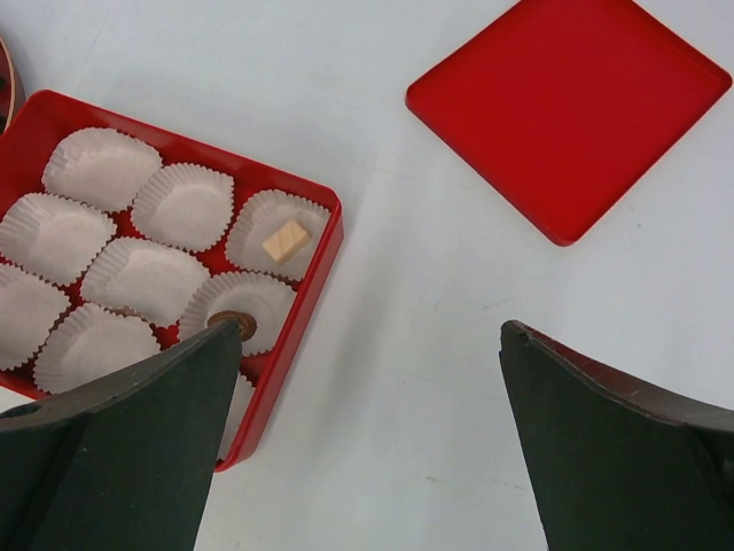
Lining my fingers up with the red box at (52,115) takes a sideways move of 25 cm left.
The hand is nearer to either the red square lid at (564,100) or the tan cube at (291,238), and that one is the tan cube.
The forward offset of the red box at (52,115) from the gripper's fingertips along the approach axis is 23 cm.
